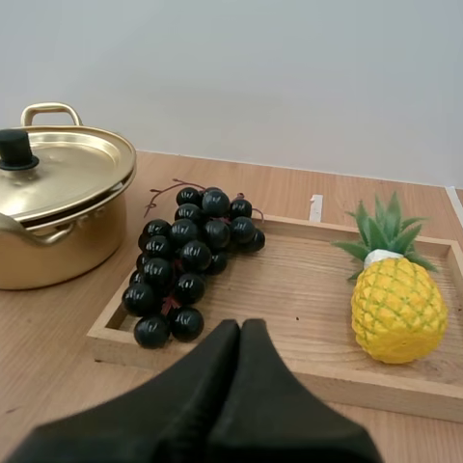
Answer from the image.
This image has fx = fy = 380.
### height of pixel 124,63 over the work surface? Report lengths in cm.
11.0

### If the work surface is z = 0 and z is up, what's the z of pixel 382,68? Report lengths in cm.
13.1

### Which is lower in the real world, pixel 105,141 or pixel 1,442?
pixel 1,442

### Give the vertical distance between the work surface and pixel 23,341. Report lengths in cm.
0.0

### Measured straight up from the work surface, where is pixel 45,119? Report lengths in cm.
3.0

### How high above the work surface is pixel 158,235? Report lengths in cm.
5.7

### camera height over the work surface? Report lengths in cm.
21.9

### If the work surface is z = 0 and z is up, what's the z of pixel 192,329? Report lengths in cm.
3.6

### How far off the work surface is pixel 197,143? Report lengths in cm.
2.0

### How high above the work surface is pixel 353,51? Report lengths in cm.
14.5

